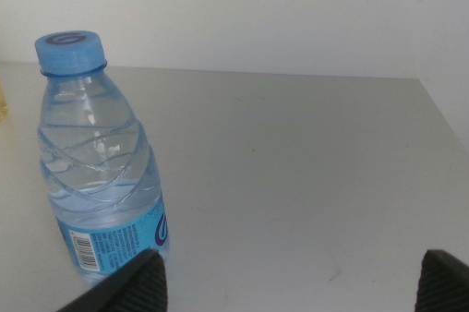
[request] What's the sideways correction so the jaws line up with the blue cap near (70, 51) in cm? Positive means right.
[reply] -10.5
